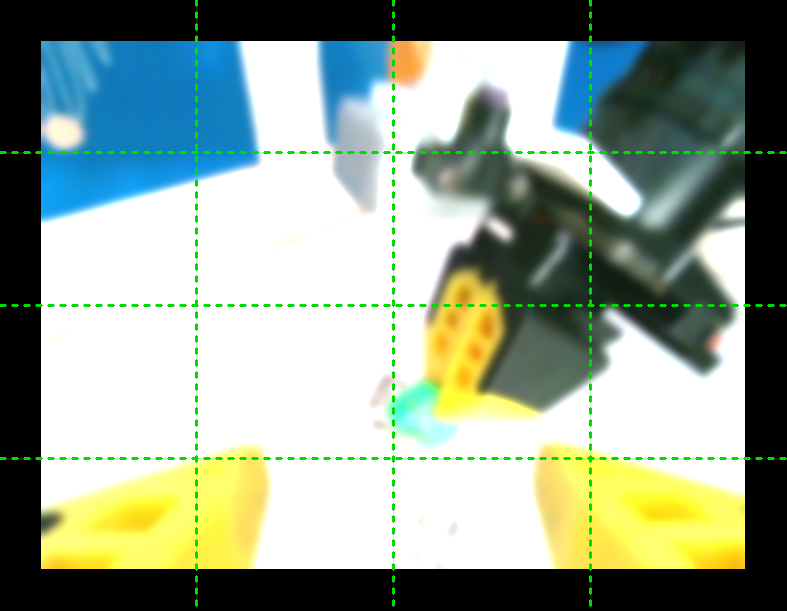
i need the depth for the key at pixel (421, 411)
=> I'd say 6.9 inches.
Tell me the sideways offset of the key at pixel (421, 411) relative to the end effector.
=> 0.4 inches to the right, more or less.
